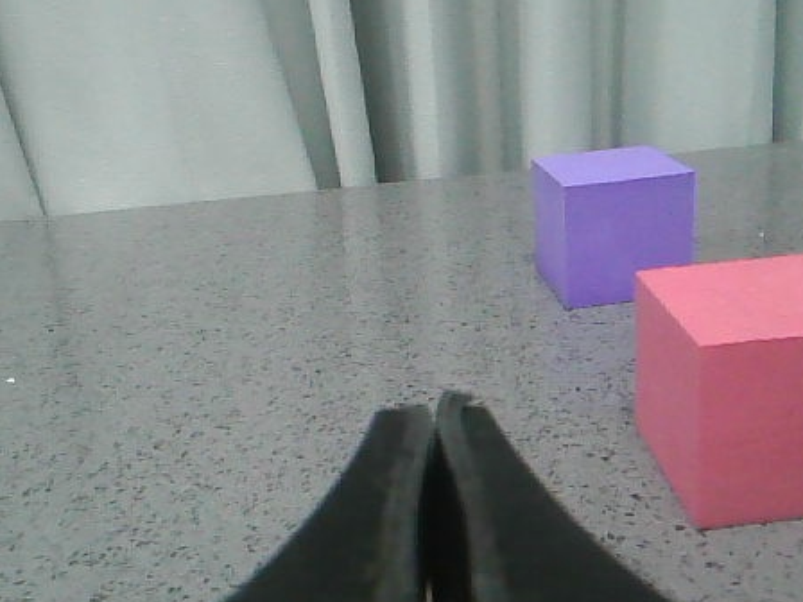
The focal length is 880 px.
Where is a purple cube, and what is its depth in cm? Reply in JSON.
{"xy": [613, 206], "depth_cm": 39.5}
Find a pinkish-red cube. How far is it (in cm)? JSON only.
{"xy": [777, 368], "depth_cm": 23.8}
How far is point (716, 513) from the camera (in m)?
0.25
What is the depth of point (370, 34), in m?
0.64
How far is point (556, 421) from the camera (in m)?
0.32
